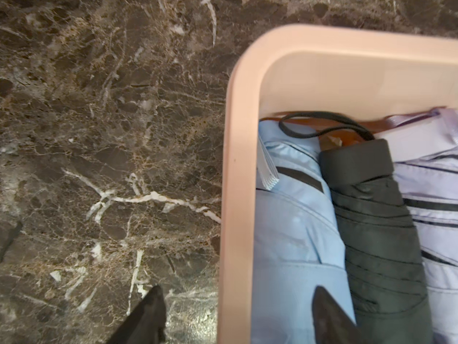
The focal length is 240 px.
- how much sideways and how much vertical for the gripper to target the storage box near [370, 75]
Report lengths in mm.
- You'd go 69 mm to the right and 68 mm up.
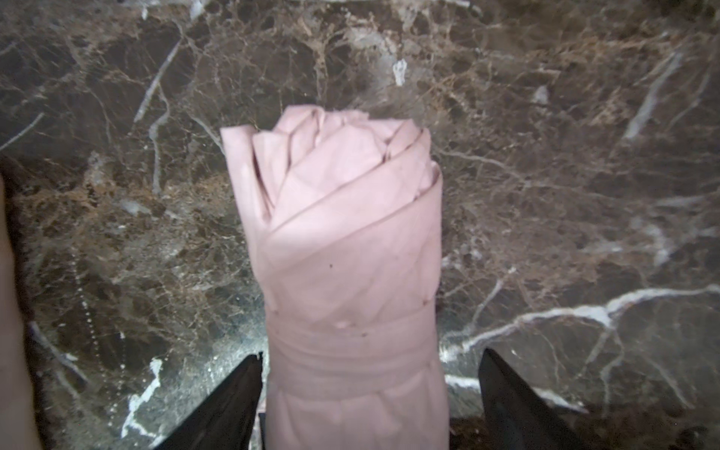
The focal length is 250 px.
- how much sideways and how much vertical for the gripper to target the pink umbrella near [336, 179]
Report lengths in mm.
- You'd go 11 mm to the left and 68 mm up.
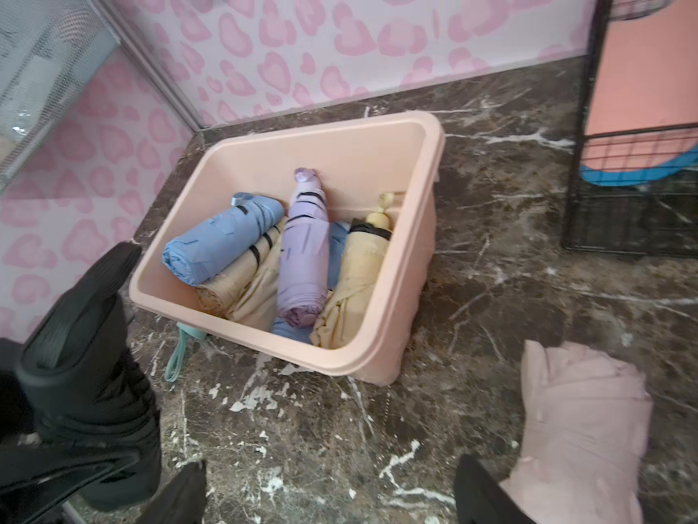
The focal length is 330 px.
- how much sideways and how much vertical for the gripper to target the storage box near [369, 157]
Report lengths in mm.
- You'd go 50 mm to the right and 56 mm up.
